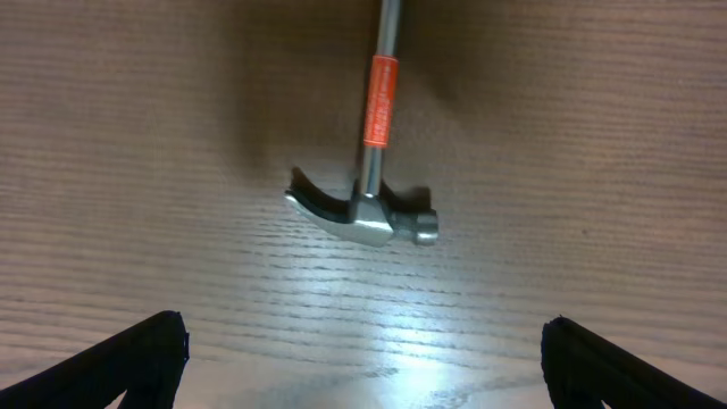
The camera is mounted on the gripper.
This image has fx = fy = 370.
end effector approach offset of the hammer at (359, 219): 6.6 centimeters
